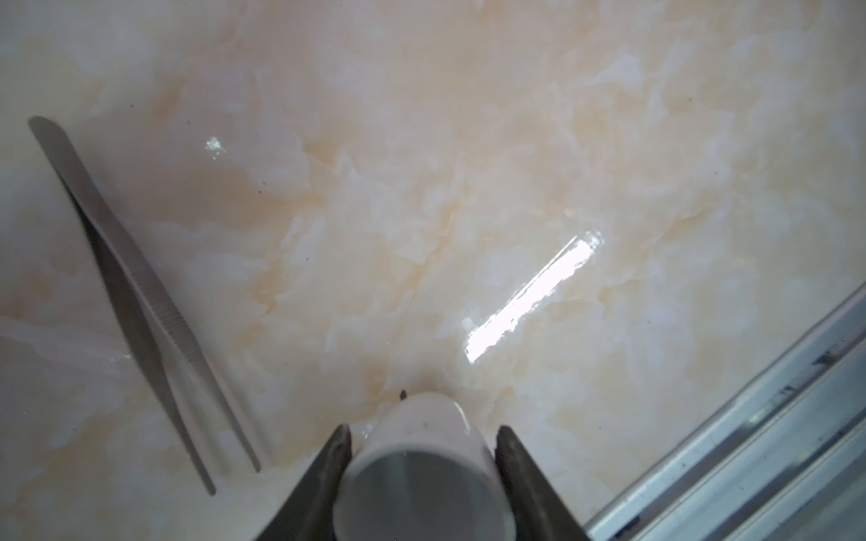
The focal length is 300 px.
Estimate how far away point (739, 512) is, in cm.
13.7
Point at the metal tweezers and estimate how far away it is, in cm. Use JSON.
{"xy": [136, 291], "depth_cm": 11.6}
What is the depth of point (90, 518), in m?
0.121
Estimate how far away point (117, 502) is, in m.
0.121
